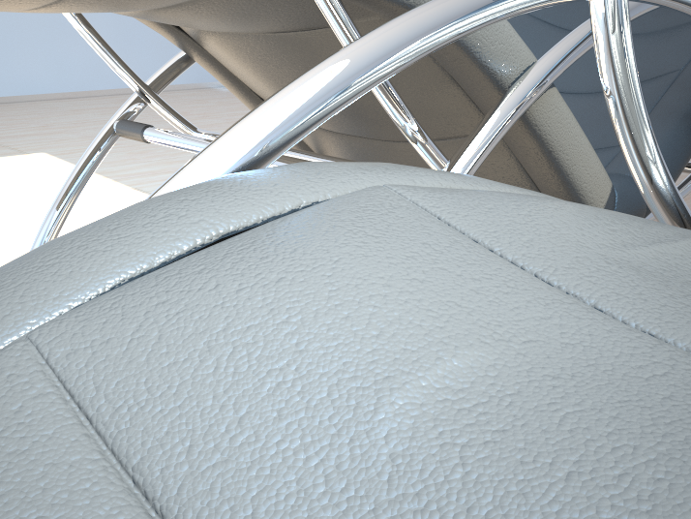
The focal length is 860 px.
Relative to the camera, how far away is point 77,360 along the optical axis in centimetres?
31

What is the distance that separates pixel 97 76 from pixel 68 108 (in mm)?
720

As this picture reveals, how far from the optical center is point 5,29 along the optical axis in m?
5.29

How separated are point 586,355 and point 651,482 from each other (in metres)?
0.07

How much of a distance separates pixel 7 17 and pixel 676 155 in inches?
192

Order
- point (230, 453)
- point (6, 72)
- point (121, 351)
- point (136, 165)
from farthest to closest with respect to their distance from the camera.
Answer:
1. point (6, 72)
2. point (136, 165)
3. point (121, 351)
4. point (230, 453)

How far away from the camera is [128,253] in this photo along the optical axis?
36cm

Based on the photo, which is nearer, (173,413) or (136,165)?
(173,413)

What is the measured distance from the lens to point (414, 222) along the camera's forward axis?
39 cm

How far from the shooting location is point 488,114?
1.01m

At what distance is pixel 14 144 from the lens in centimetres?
387

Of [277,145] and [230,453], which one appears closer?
[230,453]

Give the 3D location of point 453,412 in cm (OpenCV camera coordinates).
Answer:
(3, 5, 26)

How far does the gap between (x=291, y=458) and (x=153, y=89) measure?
136 cm

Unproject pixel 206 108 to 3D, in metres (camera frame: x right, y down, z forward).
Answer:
(-0.84, -0.91, 5.16)

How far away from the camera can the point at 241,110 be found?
5082 mm

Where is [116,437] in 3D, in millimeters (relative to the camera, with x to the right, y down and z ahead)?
(-74, 57, 277)

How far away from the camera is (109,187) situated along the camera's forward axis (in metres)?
3.01

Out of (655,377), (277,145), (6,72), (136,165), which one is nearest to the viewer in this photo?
(655,377)

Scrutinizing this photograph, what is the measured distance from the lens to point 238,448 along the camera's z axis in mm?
263

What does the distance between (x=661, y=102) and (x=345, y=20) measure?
802 millimetres

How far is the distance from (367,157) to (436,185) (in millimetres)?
970
